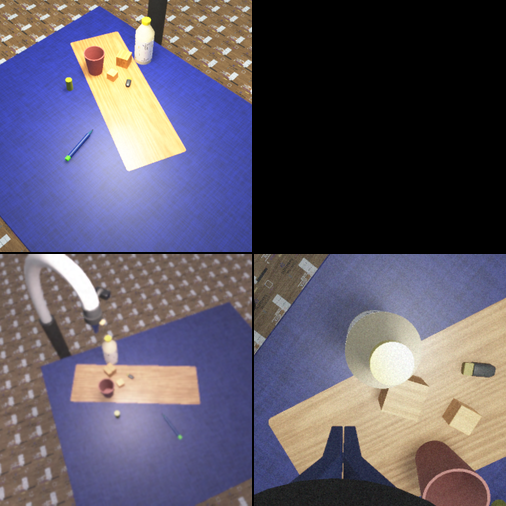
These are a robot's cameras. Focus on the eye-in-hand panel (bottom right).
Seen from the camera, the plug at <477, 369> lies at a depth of 380 millimeters.
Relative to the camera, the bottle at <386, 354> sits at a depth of 195 millimeters.
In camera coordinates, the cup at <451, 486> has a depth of 398 millimeters.
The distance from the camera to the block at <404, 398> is 348 millimeters.
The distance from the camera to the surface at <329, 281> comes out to 348 millimeters.
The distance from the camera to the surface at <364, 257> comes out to 345 millimeters.
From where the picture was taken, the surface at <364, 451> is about 411 millimeters away.
